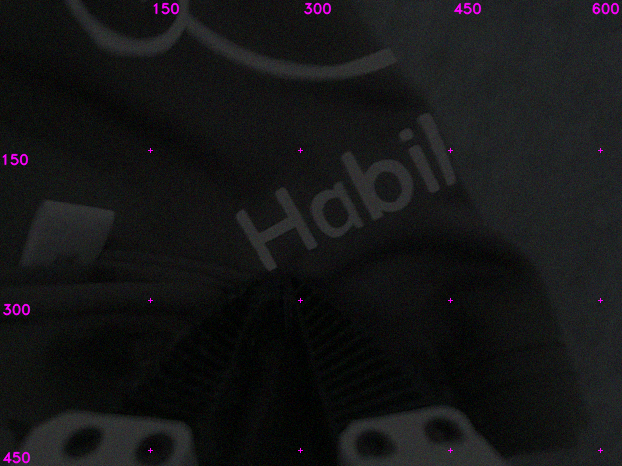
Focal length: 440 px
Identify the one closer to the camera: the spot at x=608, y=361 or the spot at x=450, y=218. The spot at x=450, y=218
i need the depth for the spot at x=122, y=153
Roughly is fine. 12 centimeters
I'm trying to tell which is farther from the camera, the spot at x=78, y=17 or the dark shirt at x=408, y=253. The dark shirt at x=408, y=253
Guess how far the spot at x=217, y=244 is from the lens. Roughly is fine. 13 centimeters
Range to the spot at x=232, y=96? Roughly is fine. 12 centimeters
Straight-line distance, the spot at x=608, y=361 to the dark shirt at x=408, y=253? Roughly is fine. 9 centimeters
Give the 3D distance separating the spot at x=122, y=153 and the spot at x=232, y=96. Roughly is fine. 3 centimeters
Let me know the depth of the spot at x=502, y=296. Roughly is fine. 13 centimeters
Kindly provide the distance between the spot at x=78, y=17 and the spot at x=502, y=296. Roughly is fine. 14 centimeters
